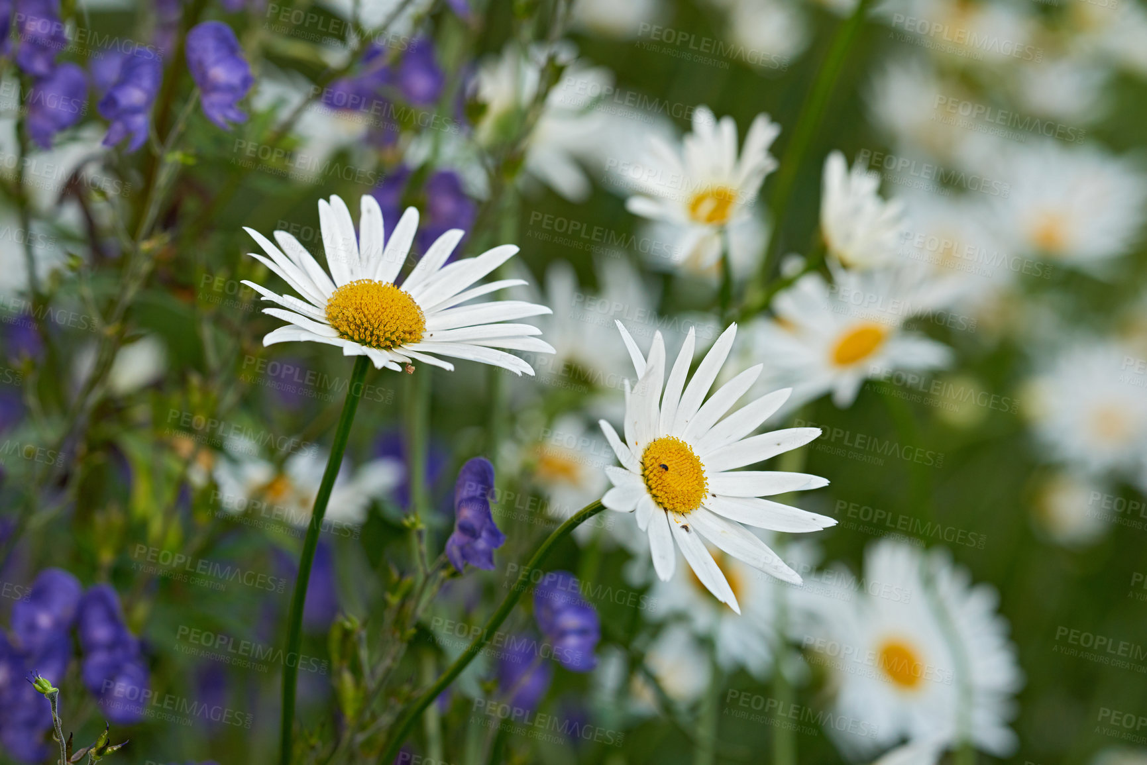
**Which is larger when measured along its greatest length, the purple flower spike at 474,517 or the daisy in focus at 395,307?**
The bigger one is the daisy in focus.

**What is the distance between the daisy in focus at 395,307 and the daisy petal at 767,514, measured point to point (centimeters)? Roughly is fine.**
Estimated: 8 cm.

**Estimate depth: the purple flower spike at 474,517. Measure in centimeters. Roughly is fine.**
Around 25 cm.

**In this picture, how far from the camera is the daisy petal at 767,514 (centimeters)? Roughly is fine.**
25 cm from the camera.

**How long is the daisy petal at 767,514 (centimeters)? Roughly is fine.**
Looks like 2 cm.

